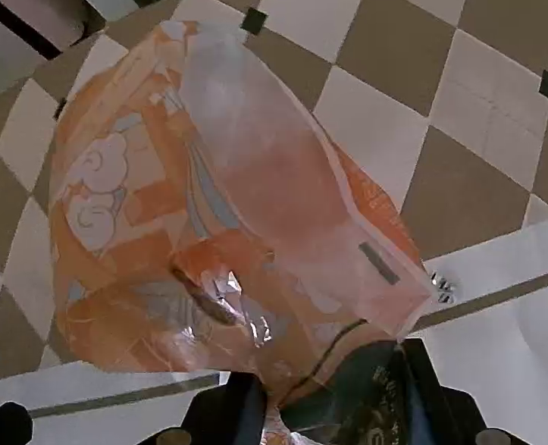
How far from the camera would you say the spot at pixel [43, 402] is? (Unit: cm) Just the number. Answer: 19.0
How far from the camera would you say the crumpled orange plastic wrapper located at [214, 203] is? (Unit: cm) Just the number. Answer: 8.9
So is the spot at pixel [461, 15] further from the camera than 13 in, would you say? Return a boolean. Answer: false
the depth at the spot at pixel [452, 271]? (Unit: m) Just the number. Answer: 0.144
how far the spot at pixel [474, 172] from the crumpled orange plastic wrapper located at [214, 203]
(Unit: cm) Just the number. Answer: 10.4
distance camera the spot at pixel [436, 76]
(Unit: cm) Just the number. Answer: 16.7
